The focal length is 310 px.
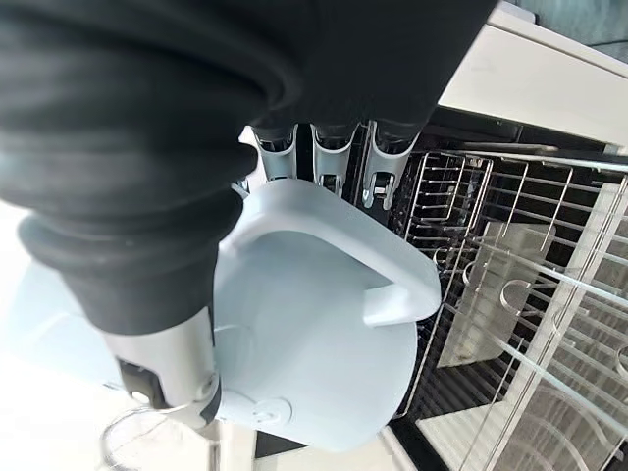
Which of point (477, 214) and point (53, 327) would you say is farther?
point (477, 214)

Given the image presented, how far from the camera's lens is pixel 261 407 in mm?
125

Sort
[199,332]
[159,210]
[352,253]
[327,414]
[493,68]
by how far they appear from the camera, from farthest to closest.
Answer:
1. [493,68]
2. [327,414]
3. [352,253]
4. [199,332]
5. [159,210]

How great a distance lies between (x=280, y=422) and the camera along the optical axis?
0.13 meters

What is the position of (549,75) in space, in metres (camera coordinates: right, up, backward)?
(0.329, 0.234, -0.403)

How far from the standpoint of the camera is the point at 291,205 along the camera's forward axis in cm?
9.6

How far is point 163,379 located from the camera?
0.07 m

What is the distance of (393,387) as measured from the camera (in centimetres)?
13.4

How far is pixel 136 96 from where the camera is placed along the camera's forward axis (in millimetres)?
40

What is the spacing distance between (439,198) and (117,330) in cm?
45.3

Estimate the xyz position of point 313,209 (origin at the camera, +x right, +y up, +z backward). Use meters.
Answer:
(0.004, 0.013, -0.096)

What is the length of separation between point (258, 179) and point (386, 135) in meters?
0.20

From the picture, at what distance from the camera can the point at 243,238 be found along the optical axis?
104mm

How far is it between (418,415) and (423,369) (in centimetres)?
10.5

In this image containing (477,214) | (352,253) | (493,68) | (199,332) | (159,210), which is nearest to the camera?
(159,210)

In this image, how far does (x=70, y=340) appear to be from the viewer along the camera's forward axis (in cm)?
10.4

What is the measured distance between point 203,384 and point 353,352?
0.06 metres

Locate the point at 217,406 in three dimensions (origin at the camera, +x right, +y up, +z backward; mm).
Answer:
(-26, -49, -99)

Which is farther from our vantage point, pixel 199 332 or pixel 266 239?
pixel 266 239

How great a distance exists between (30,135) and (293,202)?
2.58 inches

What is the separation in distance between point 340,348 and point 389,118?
0.09m

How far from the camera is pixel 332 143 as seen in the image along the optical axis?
13.6 centimetres

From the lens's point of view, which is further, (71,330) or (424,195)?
(424,195)
